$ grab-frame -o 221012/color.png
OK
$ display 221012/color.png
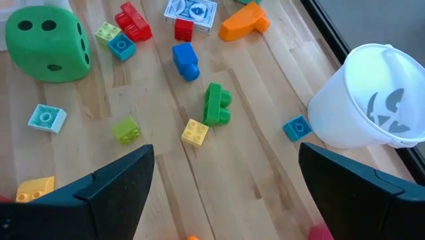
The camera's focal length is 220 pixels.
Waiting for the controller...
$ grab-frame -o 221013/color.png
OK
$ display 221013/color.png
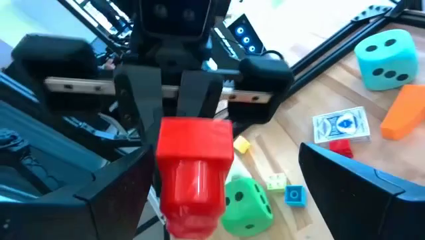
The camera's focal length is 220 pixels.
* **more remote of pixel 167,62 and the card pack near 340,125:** the card pack near 340,125
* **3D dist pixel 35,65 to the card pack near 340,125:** 0.453 m
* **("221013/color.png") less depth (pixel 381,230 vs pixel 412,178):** pixel 381,230
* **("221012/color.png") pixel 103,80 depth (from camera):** 0.353 m
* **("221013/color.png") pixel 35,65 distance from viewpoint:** 0.137 m
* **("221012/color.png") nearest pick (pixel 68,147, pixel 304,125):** pixel 68,147
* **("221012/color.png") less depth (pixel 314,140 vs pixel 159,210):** pixel 159,210
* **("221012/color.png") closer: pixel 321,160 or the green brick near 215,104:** pixel 321,160
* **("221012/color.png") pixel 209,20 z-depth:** 0.409 m
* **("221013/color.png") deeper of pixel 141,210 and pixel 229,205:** pixel 229,205
